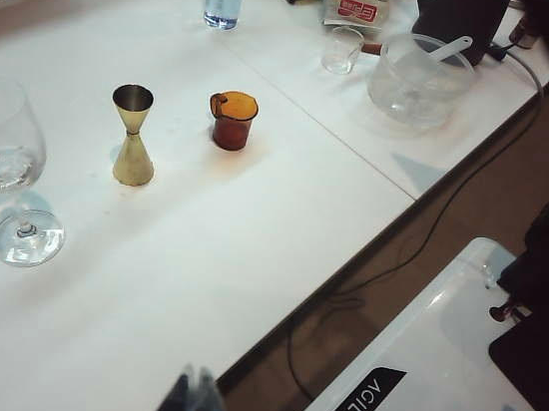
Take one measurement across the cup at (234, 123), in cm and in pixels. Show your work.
Physical size ≈ 8.0 cm
Edges: (232, 91), (237, 148)
Apparent size = √((237 - 232)² + (148 - 91)²) = 57 px
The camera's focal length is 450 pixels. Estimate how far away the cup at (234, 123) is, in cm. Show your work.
Depth = focal length · physical size / apparent size = 450 · 8.0 / 57 = 63.2 cm
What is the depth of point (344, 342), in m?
1.276
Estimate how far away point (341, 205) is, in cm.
62.2
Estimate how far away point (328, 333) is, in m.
1.286
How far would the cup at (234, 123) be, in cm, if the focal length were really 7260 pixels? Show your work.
Depth = focal length · physical size / apparent size = 7260 · 8.0 / 57 = 1018.9 cm
